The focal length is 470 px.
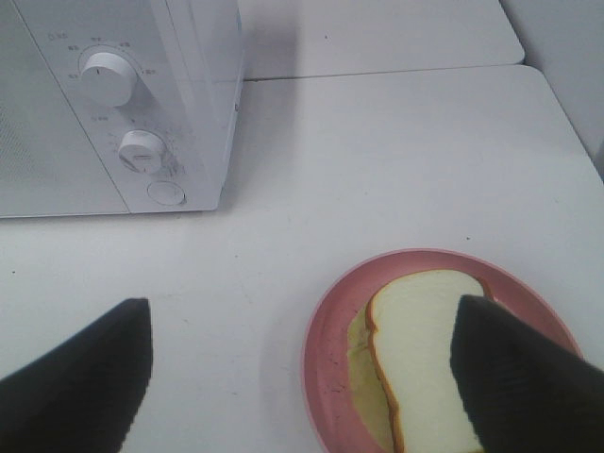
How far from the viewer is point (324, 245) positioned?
46.8 cm

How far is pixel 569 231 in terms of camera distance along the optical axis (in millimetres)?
460

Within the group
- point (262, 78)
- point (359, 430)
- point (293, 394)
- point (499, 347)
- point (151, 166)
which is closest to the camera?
point (499, 347)

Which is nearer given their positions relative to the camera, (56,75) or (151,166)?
(56,75)

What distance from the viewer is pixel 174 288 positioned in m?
0.448

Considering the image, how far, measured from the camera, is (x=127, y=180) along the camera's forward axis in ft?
1.479

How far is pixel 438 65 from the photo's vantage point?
0.641 meters

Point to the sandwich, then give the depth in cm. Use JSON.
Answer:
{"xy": [424, 349], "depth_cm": 34.2}

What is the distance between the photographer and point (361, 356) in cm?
36.9

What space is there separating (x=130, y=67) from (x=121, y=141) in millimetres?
81

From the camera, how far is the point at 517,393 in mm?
91

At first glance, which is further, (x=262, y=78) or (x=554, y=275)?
(x=262, y=78)

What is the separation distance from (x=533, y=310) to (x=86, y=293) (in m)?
0.398

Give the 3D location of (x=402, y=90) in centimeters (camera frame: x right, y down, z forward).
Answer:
(13.2, -15.4, 61.8)

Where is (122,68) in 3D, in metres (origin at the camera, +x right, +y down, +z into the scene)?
(-0.130, -0.101, 0.345)

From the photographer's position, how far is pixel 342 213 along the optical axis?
1.616ft

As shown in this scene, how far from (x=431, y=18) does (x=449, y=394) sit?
577 mm

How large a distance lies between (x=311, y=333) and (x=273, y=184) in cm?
19.8
